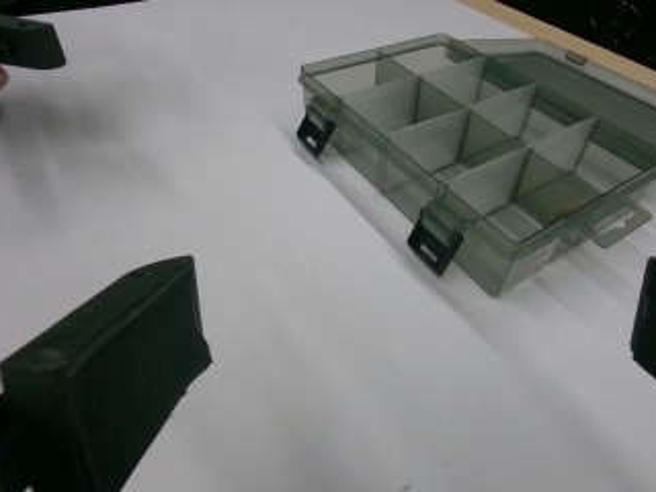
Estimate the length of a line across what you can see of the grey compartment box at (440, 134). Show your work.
True size ≈ 21.6 cm
Edges: (302, 73), (639, 222)
Size in the image = sqrt((639 - 302)^2 + (222 - 73)^2) = 368 px
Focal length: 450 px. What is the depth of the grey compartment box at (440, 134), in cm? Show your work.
Depth = focal length * true size / size in the image = 450 * 21.6 / 368 = 26.4 cm
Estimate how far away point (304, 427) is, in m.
0.17
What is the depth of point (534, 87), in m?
0.30
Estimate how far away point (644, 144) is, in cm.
25.4
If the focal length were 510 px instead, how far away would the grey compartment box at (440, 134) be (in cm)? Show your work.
Depth = focal length * true size / size in the image = 510 * 21.6 / 368 = 29.9 cm
